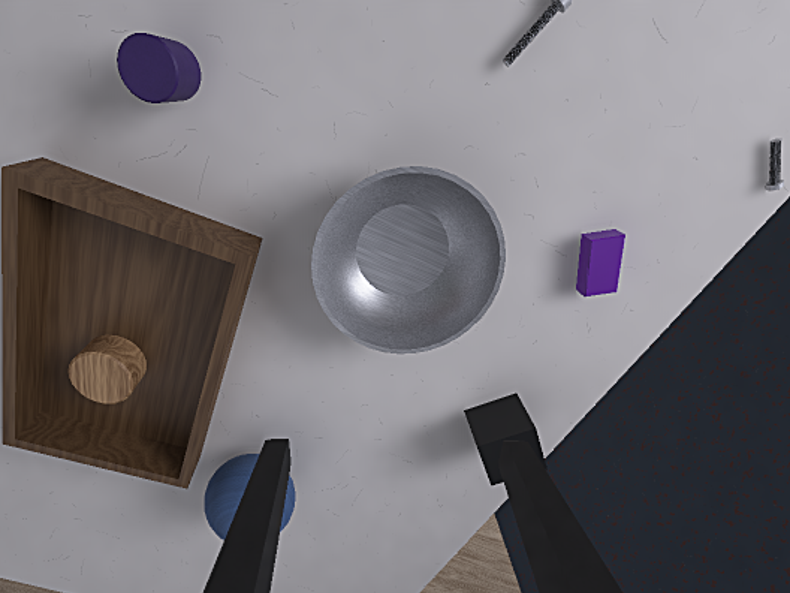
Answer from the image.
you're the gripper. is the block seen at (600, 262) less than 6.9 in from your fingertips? no
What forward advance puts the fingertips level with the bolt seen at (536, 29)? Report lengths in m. 0.182 m
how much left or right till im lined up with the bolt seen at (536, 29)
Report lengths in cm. right: 7.6 cm
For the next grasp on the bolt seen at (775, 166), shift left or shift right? right
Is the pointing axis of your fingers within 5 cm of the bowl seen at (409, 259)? yes
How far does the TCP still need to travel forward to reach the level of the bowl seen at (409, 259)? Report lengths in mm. 182 mm
